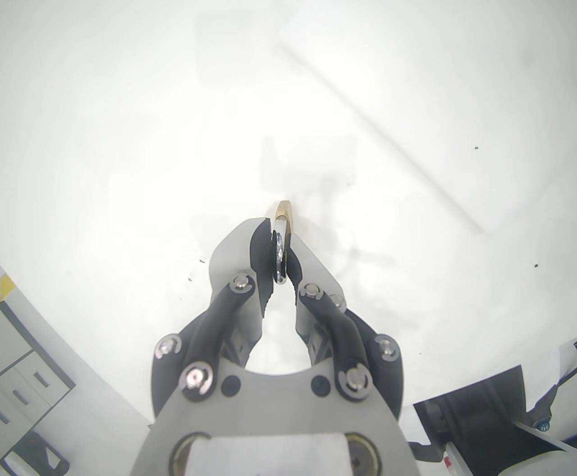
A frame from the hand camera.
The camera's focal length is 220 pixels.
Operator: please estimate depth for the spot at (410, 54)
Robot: ~124 millimeters
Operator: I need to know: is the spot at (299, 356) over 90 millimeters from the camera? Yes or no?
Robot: Yes
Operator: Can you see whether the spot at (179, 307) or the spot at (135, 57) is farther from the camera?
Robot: The spot at (179, 307)
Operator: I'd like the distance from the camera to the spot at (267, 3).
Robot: ~124 millimeters
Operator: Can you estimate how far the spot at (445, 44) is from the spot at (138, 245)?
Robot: ~271 millimeters
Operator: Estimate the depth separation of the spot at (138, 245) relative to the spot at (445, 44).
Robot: ~71 millimeters
